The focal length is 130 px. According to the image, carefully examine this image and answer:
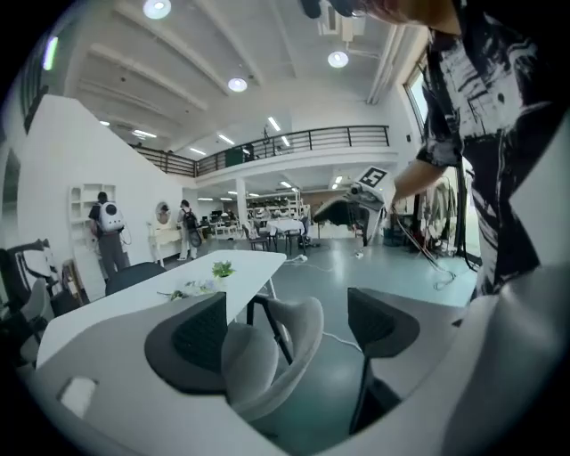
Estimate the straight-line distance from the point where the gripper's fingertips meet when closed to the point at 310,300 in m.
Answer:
0.32

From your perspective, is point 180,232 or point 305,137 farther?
point 305,137

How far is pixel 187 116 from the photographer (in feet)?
14.87

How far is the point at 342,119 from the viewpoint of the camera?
12.091ft

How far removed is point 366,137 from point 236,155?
15.649 feet

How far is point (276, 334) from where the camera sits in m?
0.60

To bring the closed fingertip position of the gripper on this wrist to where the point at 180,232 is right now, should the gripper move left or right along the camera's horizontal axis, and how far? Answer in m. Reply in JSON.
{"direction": "left", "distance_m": 2.794}

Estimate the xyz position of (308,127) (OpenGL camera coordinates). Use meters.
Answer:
(0.769, 3.436, -4.048)

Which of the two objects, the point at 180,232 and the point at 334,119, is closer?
the point at 180,232

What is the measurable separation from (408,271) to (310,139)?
14.586ft

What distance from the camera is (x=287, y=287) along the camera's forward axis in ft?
5.75

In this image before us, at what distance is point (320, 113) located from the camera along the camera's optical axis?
151.97 inches

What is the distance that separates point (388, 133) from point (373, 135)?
1.971 feet

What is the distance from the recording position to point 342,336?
34.13 inches

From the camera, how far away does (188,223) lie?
2916mm

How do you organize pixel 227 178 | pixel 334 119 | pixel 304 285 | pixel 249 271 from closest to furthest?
pixel 249 271
pixel 304 285
pixel 334 119
pixel 227 178

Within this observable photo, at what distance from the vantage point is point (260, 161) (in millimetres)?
4318

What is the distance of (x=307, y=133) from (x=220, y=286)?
5028mm

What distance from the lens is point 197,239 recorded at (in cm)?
306.5

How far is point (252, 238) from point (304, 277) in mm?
1579

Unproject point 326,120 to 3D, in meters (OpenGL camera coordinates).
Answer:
(1.373, 3.644, -3.839)

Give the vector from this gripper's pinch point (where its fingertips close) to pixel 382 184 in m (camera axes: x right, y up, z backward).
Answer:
(0.204, 0.145, -0.144)

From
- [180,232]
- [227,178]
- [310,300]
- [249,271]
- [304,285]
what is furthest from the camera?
[227,178]

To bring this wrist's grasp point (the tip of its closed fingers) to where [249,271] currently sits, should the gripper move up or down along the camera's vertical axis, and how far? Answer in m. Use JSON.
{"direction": "down", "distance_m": 0.176}

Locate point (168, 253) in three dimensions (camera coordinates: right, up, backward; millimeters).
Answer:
(-3081, -711, -2834)

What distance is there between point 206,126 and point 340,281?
7775 millimetres

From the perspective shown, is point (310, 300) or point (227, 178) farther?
point (227, 178)
